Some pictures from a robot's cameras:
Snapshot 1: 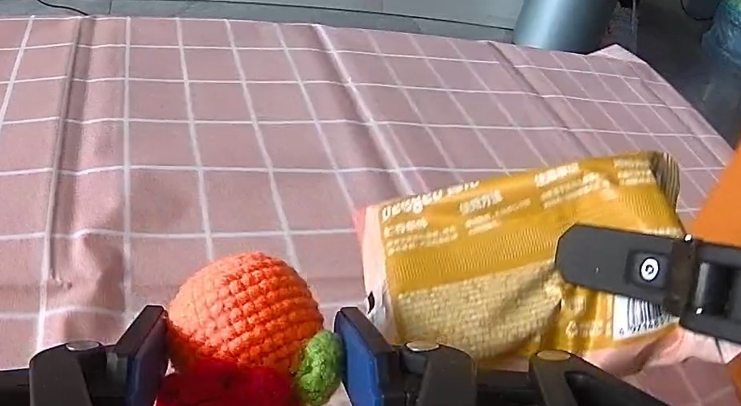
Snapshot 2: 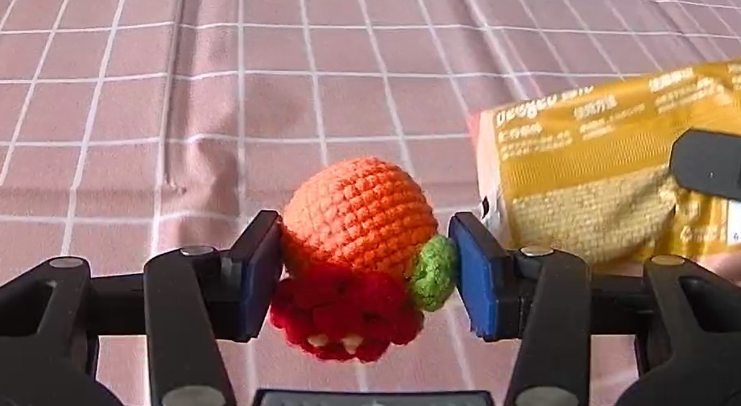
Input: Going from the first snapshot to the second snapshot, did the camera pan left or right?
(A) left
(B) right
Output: A
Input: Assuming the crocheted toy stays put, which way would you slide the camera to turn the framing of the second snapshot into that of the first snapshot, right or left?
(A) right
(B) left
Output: A
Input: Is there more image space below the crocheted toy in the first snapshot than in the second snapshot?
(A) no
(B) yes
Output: A
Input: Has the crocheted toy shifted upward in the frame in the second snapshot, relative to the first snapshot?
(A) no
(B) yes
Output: B
